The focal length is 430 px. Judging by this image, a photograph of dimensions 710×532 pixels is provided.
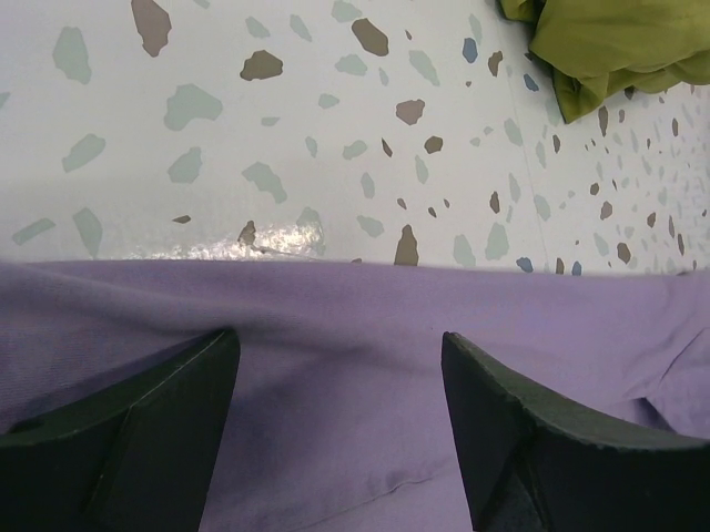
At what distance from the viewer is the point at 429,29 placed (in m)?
0.225

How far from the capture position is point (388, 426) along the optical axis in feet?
0.605

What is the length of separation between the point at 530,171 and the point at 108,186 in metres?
0.228

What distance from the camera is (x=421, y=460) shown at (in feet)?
0.630

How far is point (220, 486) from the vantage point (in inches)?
5.55

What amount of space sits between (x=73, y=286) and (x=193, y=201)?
1.84 inches

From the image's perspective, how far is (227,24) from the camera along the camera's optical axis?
0.531 ft

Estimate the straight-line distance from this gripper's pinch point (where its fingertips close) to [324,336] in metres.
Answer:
0.020

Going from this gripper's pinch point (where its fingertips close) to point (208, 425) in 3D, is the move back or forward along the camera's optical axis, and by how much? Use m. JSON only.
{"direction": "back", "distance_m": 0.030}

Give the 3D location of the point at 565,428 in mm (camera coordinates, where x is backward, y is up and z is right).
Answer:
(-70, -26, 33)

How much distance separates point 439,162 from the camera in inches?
8.69

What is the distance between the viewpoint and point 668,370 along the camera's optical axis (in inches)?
13.20

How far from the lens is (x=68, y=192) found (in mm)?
129

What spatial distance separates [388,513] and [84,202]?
16.4cm

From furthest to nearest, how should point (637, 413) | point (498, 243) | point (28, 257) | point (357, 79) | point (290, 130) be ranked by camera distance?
1. point (637, 413)
2. point (498, 243)
3. point (357, 79)
4. point (290, 130)
5. point (28, 257)

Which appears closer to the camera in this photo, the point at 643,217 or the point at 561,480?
the point at 561,480

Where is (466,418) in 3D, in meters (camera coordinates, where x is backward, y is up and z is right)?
(-0.115, -0.040, 0.028)

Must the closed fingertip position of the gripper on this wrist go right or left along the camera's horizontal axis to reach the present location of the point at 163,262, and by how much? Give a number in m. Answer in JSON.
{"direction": "left", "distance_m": 0.057}

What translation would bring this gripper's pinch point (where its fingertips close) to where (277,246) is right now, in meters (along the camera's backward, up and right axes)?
(-0.018, 0.033, -0.024)

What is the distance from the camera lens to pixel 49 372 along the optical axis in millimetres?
118

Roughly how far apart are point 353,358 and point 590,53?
0.715 ft

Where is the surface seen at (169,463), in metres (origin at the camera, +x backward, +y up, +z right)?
(-0.094, -0.043, -0.042)

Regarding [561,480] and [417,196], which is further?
[417,196]

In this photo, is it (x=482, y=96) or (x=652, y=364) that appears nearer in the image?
(x=482, y=96)

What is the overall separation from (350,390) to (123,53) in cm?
14.5

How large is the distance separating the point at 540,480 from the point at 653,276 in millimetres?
347

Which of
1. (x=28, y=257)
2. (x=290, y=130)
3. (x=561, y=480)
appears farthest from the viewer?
(x=290, y=130)
